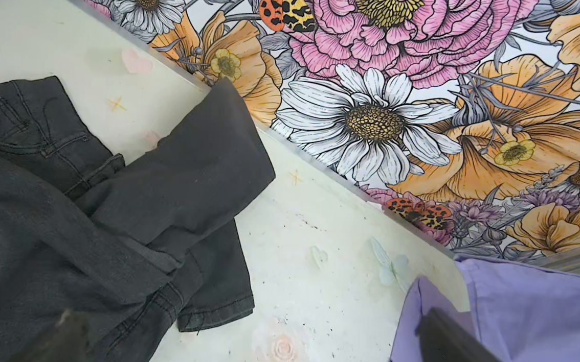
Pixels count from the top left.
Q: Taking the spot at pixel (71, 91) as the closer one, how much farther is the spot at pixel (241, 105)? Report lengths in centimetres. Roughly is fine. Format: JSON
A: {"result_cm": 11}
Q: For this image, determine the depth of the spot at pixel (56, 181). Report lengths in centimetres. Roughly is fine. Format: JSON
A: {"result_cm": 36}
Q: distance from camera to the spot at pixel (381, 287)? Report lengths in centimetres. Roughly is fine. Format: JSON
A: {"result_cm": 66}
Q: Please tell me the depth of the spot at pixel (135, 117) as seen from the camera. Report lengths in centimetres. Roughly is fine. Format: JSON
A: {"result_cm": 48}
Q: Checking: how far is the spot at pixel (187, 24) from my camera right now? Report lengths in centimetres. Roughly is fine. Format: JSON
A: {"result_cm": 54}
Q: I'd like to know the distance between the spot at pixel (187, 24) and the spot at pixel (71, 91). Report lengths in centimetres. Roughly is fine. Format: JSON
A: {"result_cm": 21}
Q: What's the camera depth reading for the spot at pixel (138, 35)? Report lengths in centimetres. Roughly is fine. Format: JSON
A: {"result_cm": 57}
